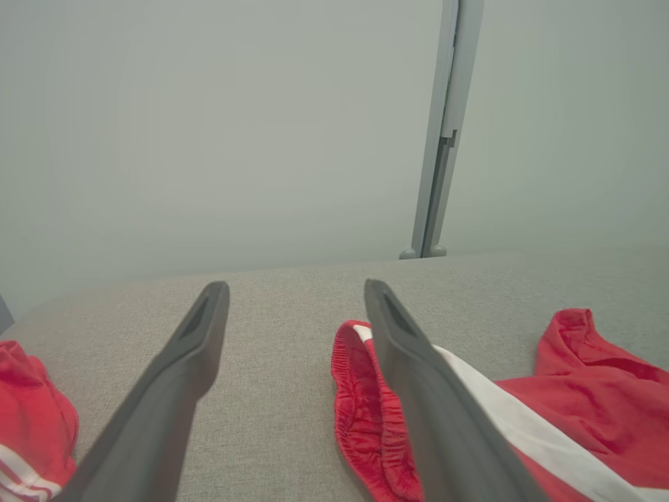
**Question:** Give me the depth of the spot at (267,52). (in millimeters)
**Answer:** 600 millimeters or so.

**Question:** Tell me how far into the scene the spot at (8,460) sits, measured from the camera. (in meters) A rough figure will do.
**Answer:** 0.17 meters.

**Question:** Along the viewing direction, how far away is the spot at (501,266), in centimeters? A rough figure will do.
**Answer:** Somewhere near 50 centimeters.

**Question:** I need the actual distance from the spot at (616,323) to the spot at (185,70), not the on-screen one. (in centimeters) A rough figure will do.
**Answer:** Best guess: 71 centimeters.

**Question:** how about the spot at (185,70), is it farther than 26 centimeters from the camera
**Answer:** Yes

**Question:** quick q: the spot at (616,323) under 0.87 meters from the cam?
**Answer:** Yes

